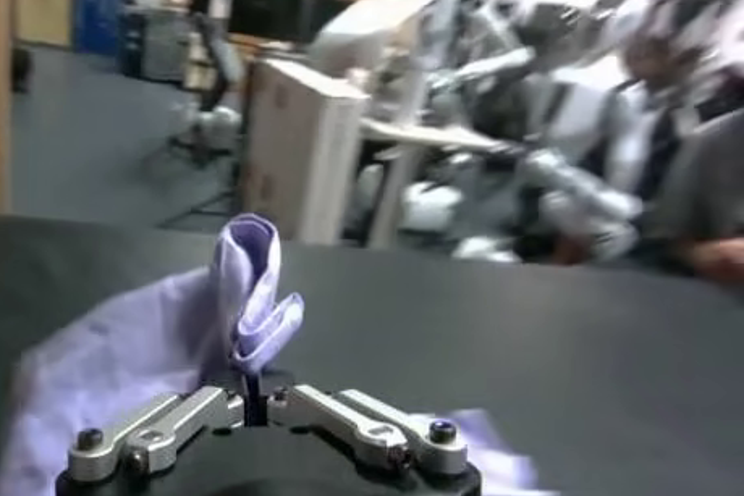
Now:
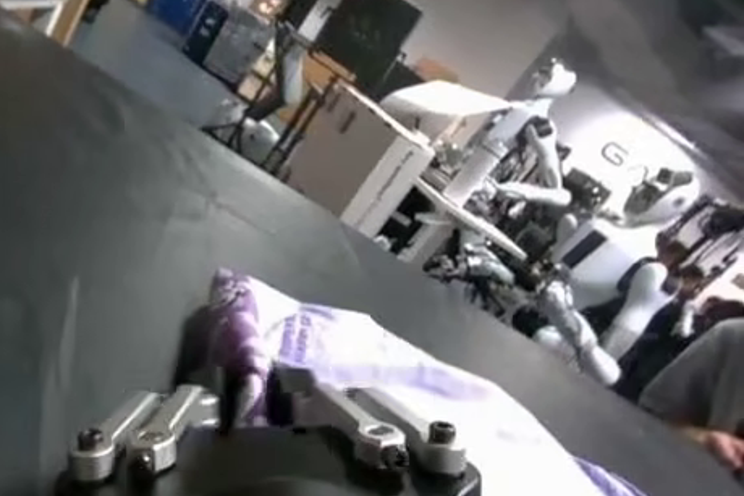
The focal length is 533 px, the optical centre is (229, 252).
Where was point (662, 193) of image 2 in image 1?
[605, 20]
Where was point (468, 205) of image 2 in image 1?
[425, 121]
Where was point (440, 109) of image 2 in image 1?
[372, 28]
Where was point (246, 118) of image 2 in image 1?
[202, 114]
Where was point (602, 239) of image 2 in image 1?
[569, 87]
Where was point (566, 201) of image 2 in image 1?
[527, 58]
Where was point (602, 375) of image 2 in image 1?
[619, 212]
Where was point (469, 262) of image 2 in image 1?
[454, 161]
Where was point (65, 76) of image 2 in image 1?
out of view
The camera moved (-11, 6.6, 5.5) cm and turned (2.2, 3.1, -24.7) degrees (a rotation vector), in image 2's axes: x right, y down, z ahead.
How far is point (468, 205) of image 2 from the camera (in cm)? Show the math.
Match in image 1: (425, 121)
Lens distortion: small
With the camera's turn undone = (425, 121) rotated by (-2.2, -3.1, 24.7) degrees = (424, 229)
Shift in x = 424 - 468 = -44 px
Pixels from centre = 424 - 229 = 195 px
Depth = (focal length * move right - pixels from centre * move ahead) / shift = (533 * (-11) - 195 * 5.5) / (-44) = (-5863 - 1072.5) / (-44) = -6935.5 / (-44) = 157.6 cm
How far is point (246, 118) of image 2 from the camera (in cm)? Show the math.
Match in image 1: (202, 114)
Lens distortion: small
With the camera's turn undone = (202, 114) rotated by (-2.2, -3.1, 24.7) degrees = (230, 130)
Shift in x = 230 - 246 = -16 px
Pixels from centre = 230 - 229 = 1 px
Depth = (focal length * move right - pixels from centre * move ahead) / shift = (533 * (-11) - 1 * 5.5) / (-16) = (-5863 - 5.5) / (-16) = -5868.5 / (-16) = 366.8 cm
